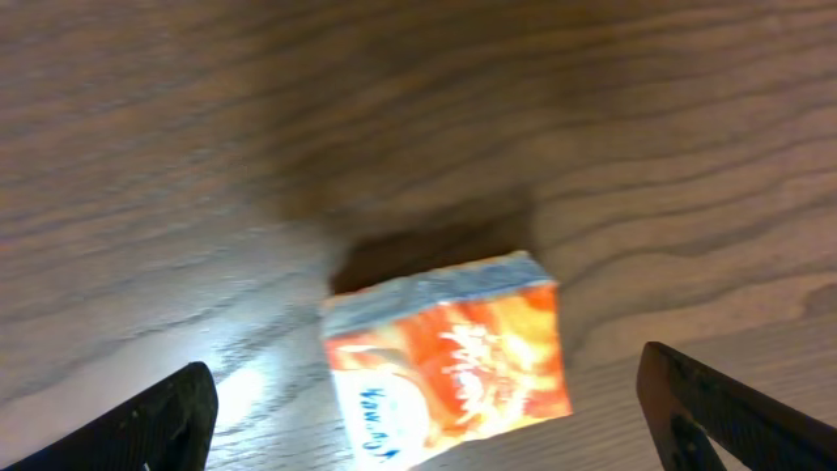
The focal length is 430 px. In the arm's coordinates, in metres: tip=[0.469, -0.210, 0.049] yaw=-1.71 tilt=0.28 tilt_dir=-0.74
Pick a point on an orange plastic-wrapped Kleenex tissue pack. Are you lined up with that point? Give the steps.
Orange plastic-wrapped Kleenex tissue pack: at (442, 347)
Going straight down, the gripper lands at: (400, 340)
Error right in the image: about 0.013 m
Error up in the image: about -0.004 m
Image right, in the arm's axes = (cos(yaw), sin(yaw)) = (cos(-1.71), sin(-1.71)) = (-0.139, -0.990)
Image up, in the arm's axes = (-sin(yaw), cos(yaw)) = (0.990, -0.139)
Move = error right * image right + error up * image up = 0.013 * (-0.139, -0.990) + (-0.004) * (0.990, -0.139) = (-0.006, -0.012) m
New position = tip + move = (0.469, -0.210) + (-0.006, -0.012) = (0.463, -0.222) m
Distance to move = sqrt((-0.006)^2 + (-0.012)^2) = 0.013 m
Lined up (within 0.02 m)? 0.013 < 0.02, so yes
